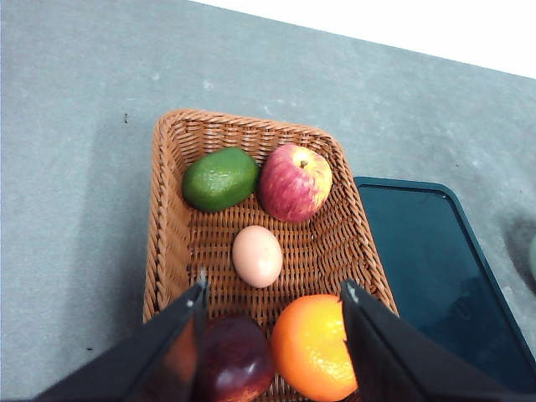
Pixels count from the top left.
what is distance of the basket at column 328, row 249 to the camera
It's 14.9 inches away.
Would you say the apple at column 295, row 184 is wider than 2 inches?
Yes.
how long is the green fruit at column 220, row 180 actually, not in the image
Best guess, 3.0 inches.
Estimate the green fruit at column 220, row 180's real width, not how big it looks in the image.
Approximately 2.1 inches.
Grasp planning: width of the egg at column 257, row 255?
Something like 1.7 inches.
